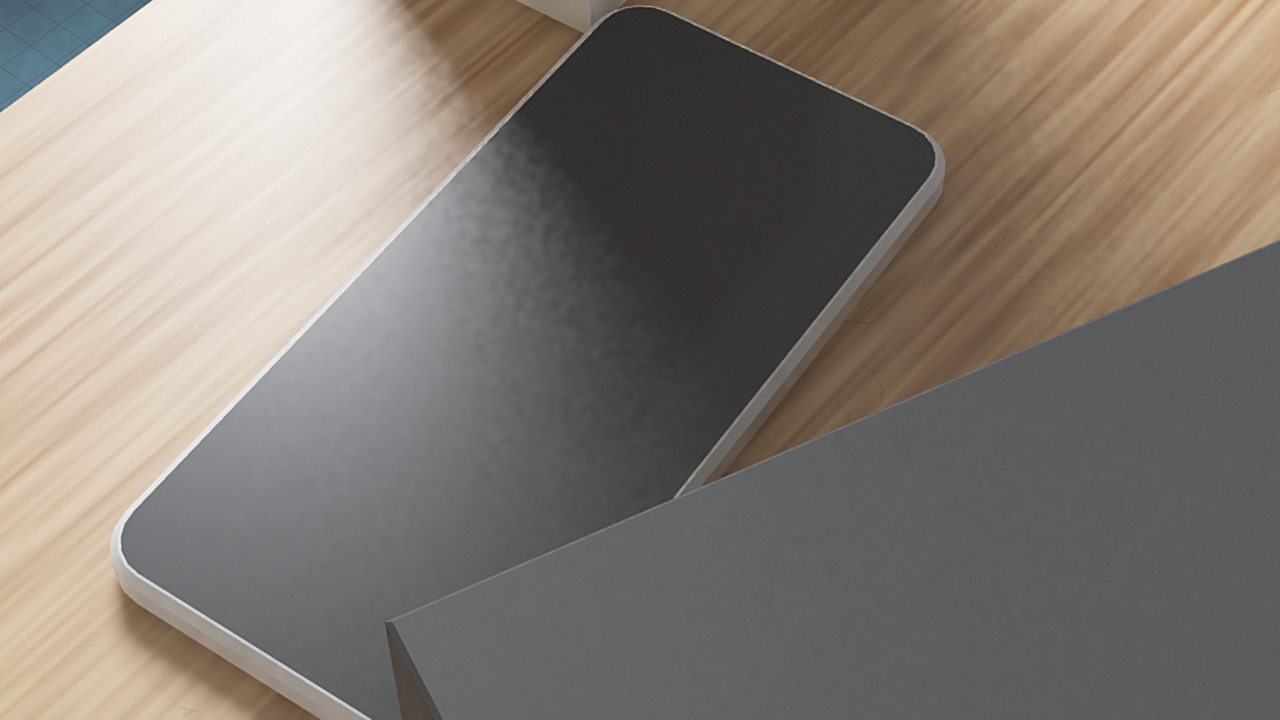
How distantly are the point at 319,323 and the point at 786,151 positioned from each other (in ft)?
0.303

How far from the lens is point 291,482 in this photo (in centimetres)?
39.2

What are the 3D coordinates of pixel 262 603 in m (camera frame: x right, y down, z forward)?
(-0.061, 0.039, 0.378)

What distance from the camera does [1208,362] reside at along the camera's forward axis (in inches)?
12.80

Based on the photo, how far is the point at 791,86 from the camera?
1.466ft

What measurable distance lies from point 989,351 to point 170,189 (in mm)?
155

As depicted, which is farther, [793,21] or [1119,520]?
[793,21]

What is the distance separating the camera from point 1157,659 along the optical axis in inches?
11.69

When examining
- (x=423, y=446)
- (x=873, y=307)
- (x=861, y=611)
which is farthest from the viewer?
(x=873, y=307)

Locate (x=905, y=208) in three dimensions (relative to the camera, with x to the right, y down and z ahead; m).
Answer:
(0.048, -0.028, 0.428)

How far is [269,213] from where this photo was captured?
439mm

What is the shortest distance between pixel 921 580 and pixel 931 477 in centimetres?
1.6

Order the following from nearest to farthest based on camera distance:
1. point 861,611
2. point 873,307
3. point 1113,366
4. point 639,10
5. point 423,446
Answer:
point 861,611 < point 1113,366 < point 423,446 < point 873,307 < point 639,10

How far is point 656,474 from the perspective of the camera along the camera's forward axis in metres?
0.393

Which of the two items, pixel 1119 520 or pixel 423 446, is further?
pixel 423 446

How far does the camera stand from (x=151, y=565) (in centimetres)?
38.3

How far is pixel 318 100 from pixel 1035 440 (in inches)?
7.52

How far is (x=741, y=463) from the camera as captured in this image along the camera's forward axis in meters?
0.404

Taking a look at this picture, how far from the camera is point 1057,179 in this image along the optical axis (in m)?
0.443

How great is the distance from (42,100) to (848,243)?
0.524ft

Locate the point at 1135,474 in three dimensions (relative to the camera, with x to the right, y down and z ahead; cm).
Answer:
(6.6, 1.5, 31.4)

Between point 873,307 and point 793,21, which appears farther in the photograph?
point 793,21

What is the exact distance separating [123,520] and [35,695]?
0.104ft
